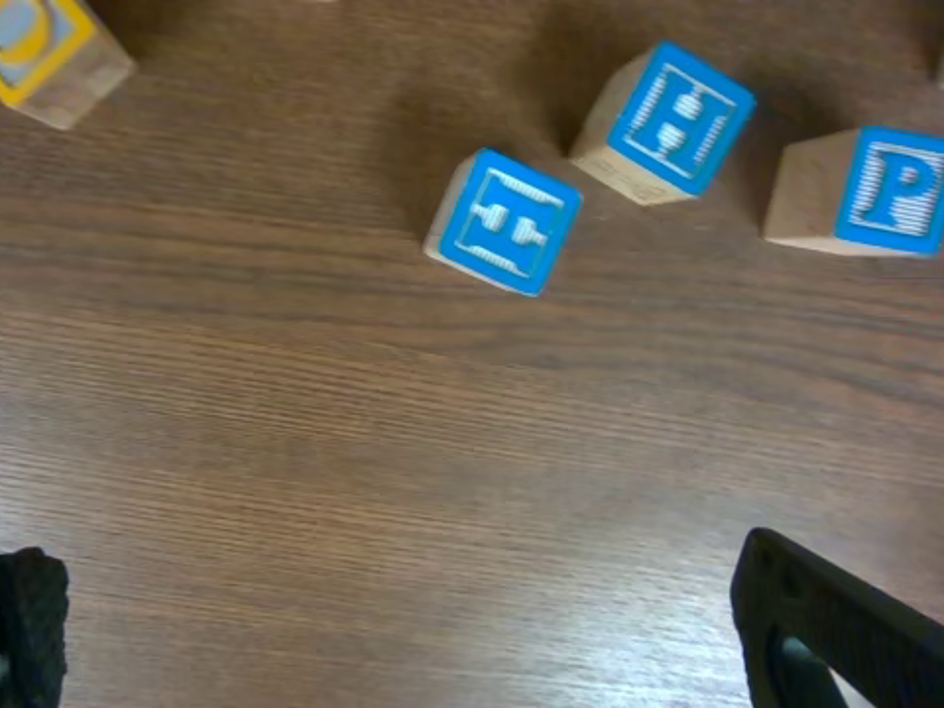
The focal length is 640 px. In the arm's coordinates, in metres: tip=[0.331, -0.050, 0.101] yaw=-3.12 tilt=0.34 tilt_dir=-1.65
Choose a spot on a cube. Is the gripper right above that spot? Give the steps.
Cube: pixel (669, 115)
Spot straight below the gripper: (365, 418)
Error right in the picture ~ 0.078 m
Error up in the picture ~ 0.088 m
Picture right, in the arm's axes = (cos(yaw), sin(yaw)) = (cos(-3.12), sin(-3.12)) = (-1.000, -0.022)
Picture up, in the arm's axes = (-sin(yaw), cos(yaw)) = (0.022, -1.000)
Move = error right * picture right + error up * picture up = 0.078 * (-1.000, -0.022) + 0.088 * (0.022, -1.000) = (-0.076, -0.090) m
Target = tip + move = (0.331, -0.050) + (-0.076, -0.090) = (0.255, -0.140) m
Length of the move = sqrt((-0.076)**2 + (-0.090)**2) = 0.118 m
Lined up (within 0.02 m)? 0.118 >= 0.02, so no
